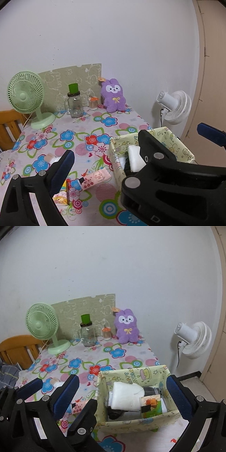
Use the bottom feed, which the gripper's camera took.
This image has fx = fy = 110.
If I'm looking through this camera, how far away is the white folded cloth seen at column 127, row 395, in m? About 0.232 meters.
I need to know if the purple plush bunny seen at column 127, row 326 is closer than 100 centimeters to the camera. yes
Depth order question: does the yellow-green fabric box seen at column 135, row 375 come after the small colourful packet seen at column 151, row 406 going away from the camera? yes
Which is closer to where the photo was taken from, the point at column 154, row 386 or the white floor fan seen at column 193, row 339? That's the point at column 154, row 386.
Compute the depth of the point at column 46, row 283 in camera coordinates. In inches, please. 22.4 inches or so.
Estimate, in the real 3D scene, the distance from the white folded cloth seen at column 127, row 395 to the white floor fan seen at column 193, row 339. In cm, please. Approximately 62.3 centimeters.
